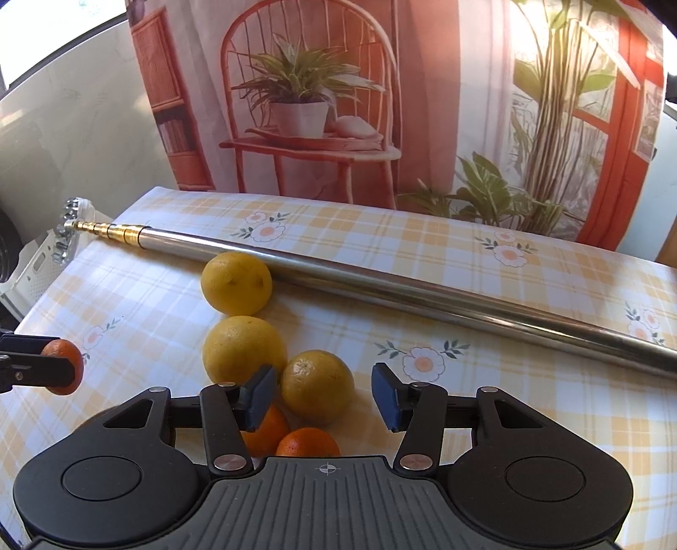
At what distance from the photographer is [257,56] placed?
0.519 m

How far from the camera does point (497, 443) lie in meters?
0.057

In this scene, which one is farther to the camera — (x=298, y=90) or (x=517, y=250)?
(x=298, y=90)

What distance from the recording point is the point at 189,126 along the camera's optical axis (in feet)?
2.389

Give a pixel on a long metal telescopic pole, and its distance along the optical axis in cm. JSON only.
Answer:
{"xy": [381, 275], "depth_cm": 24.3}

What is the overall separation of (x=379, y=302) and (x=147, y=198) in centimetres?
48.6

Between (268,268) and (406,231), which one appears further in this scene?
(406,231)

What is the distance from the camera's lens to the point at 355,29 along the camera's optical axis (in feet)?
1.357

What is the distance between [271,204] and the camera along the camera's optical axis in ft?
1.326

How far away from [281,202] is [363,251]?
158 millimetres

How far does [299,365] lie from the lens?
0.603 ft

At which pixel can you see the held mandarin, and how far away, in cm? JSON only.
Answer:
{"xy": [78, 367], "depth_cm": 14.5}

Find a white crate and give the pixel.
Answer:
[38,262]

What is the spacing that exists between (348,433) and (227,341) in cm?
9.7

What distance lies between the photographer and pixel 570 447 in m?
0.049

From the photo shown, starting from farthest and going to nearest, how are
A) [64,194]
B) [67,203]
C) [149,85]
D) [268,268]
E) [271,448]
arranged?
[64,194]
[149,85]
[67,203]
[268,268]
[271,448]

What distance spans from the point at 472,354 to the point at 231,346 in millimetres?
171

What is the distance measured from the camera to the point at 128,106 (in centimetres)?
84.8

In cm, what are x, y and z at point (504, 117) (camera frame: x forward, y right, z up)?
(41.4, 30.9, 30.5)

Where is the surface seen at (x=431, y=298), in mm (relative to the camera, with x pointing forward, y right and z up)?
(227, 80, -2)
